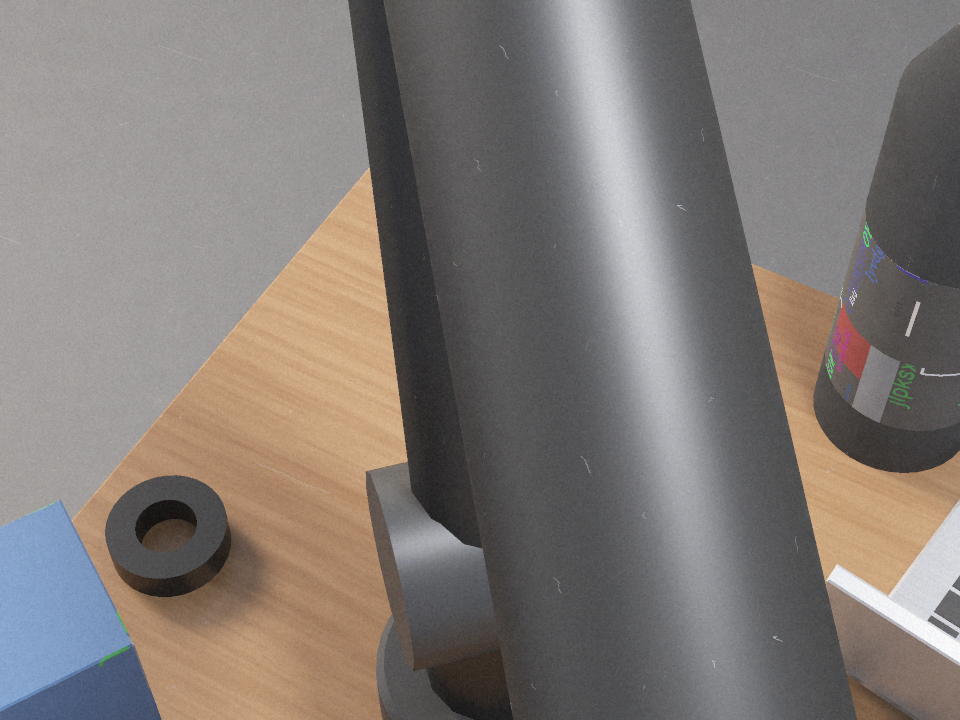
Operator: What is the true 3D distance from point column 392, row 165 to point column 473, row 638? Roughly is fine. Tell me briefly.
Robot: About 21 cm apart.
Operator: What is the true 3D distance from point column 926, row 677 to point column 453, row 706? Roughly is fine. Tell me briefly.
Robot: About 22 cm apart.
Operator: What is the true 3D distance from point column 848, row 425 to point column 757, row 640? Roughly is fine. Tell me briefly.
Robot: About 59 cm apart.
Operator: Work out how far point column 473, row 638 is from the camera's viewpoint. Roughly is fine. Tell me briefly.
Robot: Depth: 65 cm.
